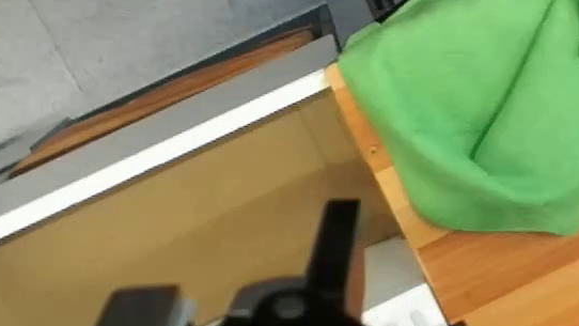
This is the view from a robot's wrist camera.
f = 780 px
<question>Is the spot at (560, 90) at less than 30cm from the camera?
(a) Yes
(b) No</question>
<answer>b</answer>
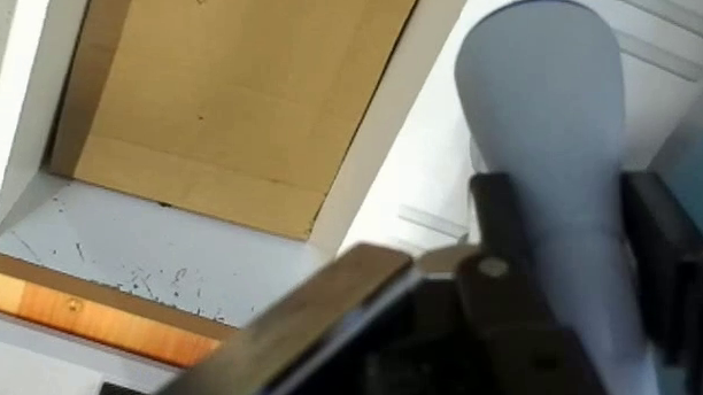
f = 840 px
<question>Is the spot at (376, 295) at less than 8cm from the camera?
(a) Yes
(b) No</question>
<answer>b</answer>
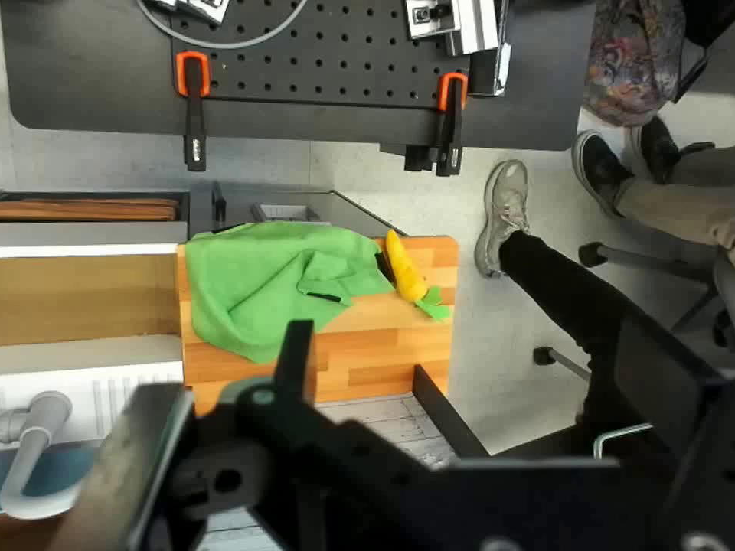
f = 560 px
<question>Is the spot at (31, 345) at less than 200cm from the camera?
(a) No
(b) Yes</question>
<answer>b</answer>
